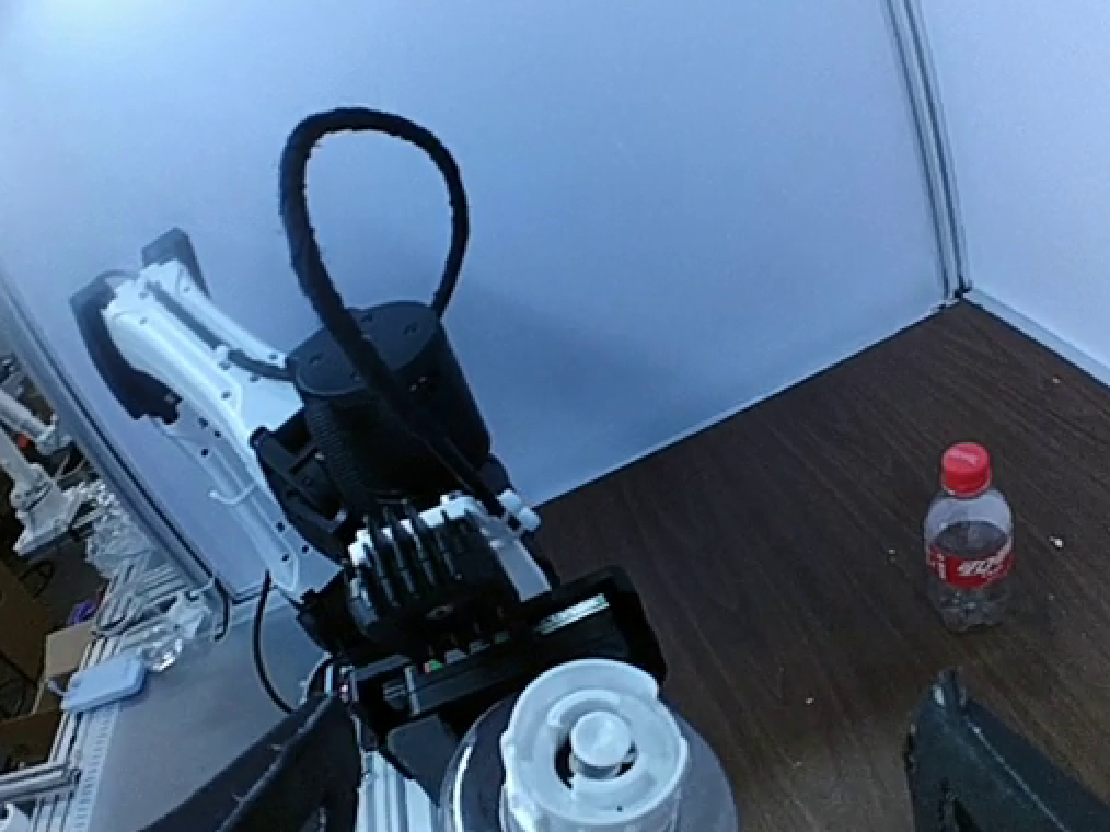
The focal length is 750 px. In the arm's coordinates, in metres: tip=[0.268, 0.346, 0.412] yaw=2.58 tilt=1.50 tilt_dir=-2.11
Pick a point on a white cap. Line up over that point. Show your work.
White cap: at (596, 754)
Going straight down, the gripper lands at: (678, 805)
Gap right in the picture ≈ -0.011 m
Gap up in the picture ≈ 0.007 m
Picture right, in the arm's axes = (cos(yaw), sin(yaw)) = (cos(2.58), sin(2.58)) = (-0.846, 0.533)
Picture up, in the arm's axes = (-sin(yaw), cos(yaw)) = (-0.533, -0.846)
Move = gap right · picture right + gap up · picture up = -0.011 · (-0.846, 0.533) + 0.007 · (-0.533, -0.846) = (0.006, -0.012) m
New position = tip + move = (0.268, 0.346) + (0.006, -0.012) = (0.274, 0.334) m
Length of the move = √(0.006² + (-0.012)²) = 0.013 m
Lined up before moving (within 0.02 m)? 0.013 < 0.02, so yes
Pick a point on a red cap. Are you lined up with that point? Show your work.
Red cap: at (966, 458)
Going straight down, the gripper lands at: (678, 805)
Gap right in the picture ≈ 0.144 m
Gap up in the picture ≈ 0.284 m
Picture right, in the arm's axes = (cos(yaw), sin(yaw)) = (cos(2.58), sin(2.58)) = (-0.846, 0.533)
Picture up, in the arm's axes = (-sin(yaw), cos(yaw)) = (-0.533, -0.846)
Move = gap right · picture right + gap up · picture up = 0.144 · (-0.846, 0.533) + 0.284 · (-0.533, -0.846) = (-0.273, -0.164) m
New position = tip + move = (0.268, 0.346) + (-0.273, -0.164) = (-0.005, 0.182) m
Length of the move = √((-0.273)² + (-0.164)²) = 0.318 m
Lined up (within 0.02 m)? 0.318 ≥ 0.02, so no
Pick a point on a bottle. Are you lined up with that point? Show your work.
Bottle: at (970, 517)
Going straight down, the gripper lands at: (678, 805)
Gap right in the picture ≈ 0.141 m
Gap up in the picture ≈ 0.275 m
Picture right, in the arm's axes = (cos(yaw), sin(yaw)) = (cos(2.58), sin(2.58)) = (-0.846, 0.533)
Picture up, in the arm's axes = (-sin(yaw), cos(yaw)) = (-0.533, -0.846)
Move = gap right · picture right + gap up · picture up = 0.141 · (-0.846, 0.533) + 0.275 · (-0.533, -0.846) = (-0.266, -0.157) m
New position = tip + move = (0.268, 0.346) + (-0.266, -0.157) = (0.002, 0.189) m
Length of the move = √((-0.266)² + (-0.157)²) = 0.309 m
Lined up (within 0.02 m)? 0.309 ≥ 0.02, so no
